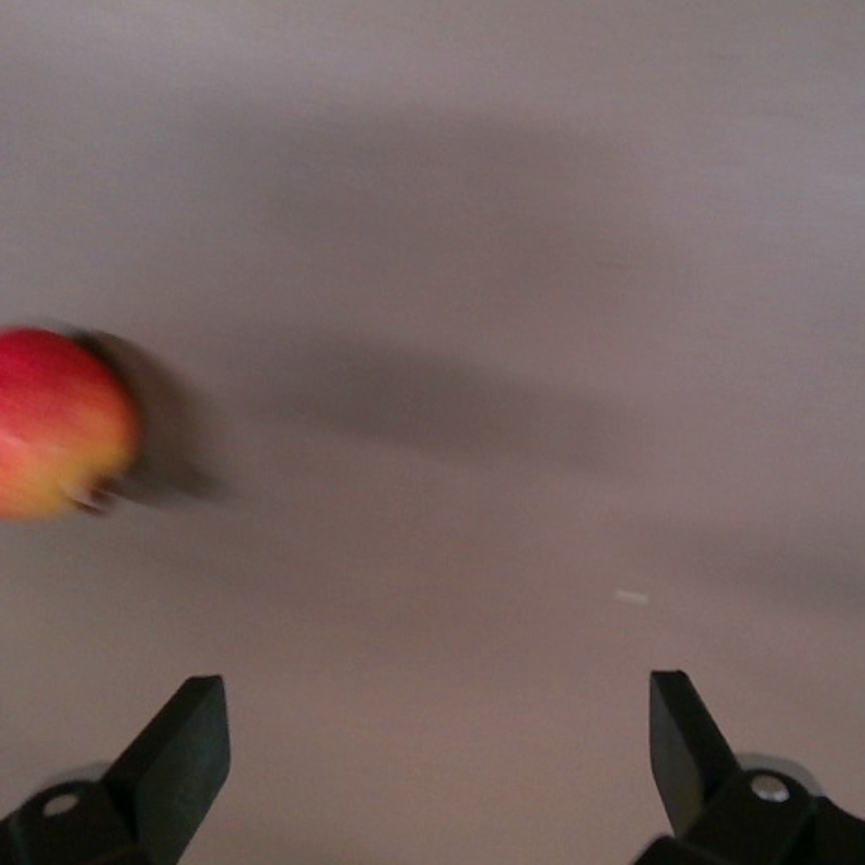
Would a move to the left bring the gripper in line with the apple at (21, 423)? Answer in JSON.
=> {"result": true}
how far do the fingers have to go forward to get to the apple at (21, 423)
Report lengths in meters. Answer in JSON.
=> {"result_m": 0.111}
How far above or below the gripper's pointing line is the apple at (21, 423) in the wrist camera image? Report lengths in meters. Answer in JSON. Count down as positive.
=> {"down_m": -0.048}
